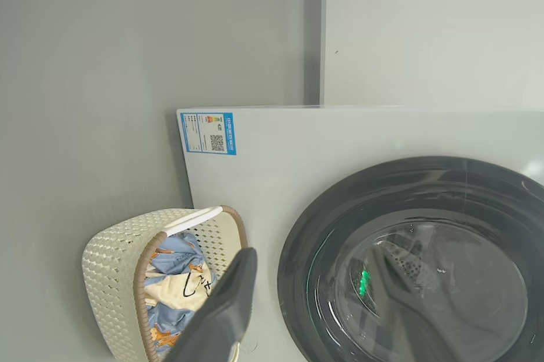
### For the basket located at column 121, row 248, the stationary target, which direction must the washing machine located at column 515, row 203 be moved horizontally in the image?
left

### From the camera's view, to reach the basket located at column 121, row 248, which way must the blue label sticker located at column 206, row 129 travel horizontally?
left

### Does the blue label sticker located at column 206, row 129 measure under 0.1 meters across? Write 1 for yes and 0 for no.
1

### Considering only the image's vertical axis, to reach the washing machine located at column 515, row 203, which way does the blue label sticker located at column 206, row 129 need to move?
down

### Direction in the image for moving the basket located at column 121, row 248 to the blue label sticker located at column 206, row 129? Answer up or down.
up

